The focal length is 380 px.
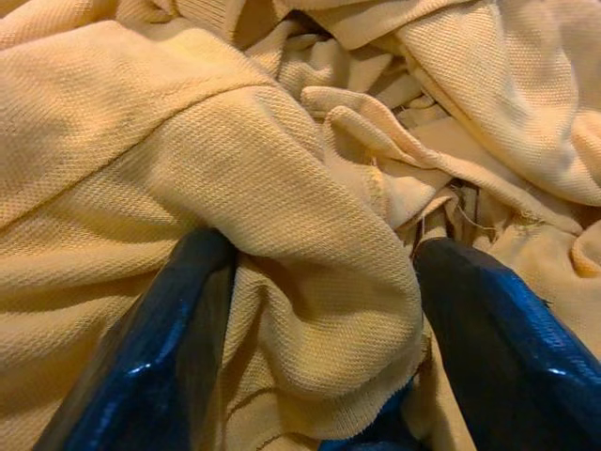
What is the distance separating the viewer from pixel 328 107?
0.11 metres

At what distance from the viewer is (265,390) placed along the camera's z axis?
0.346ft

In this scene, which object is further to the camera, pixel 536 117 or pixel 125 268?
pixel 536 117

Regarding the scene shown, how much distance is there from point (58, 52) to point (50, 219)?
0.138ft

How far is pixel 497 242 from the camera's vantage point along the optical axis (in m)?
0.13

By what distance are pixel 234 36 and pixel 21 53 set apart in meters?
0.05

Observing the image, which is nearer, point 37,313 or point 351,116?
point 37,313

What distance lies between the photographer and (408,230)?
12.6cm

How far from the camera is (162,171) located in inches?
3.36

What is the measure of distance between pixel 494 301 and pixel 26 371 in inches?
4.15

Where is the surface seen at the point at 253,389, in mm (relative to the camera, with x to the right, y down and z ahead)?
(-14, 45, 106)

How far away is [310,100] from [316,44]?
0.02 metres

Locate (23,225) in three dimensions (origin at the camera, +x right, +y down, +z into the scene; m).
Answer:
(-0.069, 0.000, 0.094)

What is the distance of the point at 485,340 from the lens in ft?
0.23

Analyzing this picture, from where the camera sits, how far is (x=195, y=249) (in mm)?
80

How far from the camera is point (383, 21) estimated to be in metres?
0.11

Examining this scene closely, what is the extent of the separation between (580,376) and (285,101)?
7.7 cm

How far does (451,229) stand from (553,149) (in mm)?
40

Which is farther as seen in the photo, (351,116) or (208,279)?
(351,116)

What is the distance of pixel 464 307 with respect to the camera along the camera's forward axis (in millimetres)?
78

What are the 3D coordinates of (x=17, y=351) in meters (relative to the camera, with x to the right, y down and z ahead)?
(-0.068, 0.030, 0.090)
